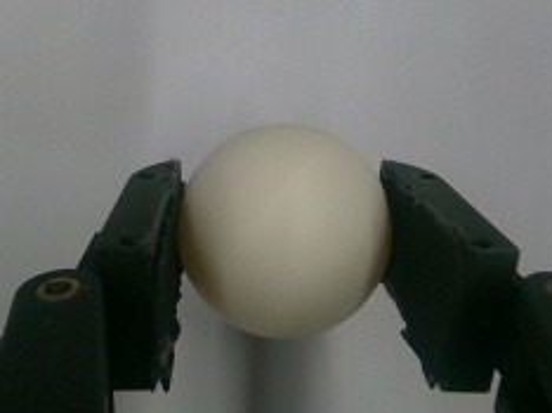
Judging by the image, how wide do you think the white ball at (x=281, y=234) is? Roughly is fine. 3 cm
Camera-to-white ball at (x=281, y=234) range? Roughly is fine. 8 cm
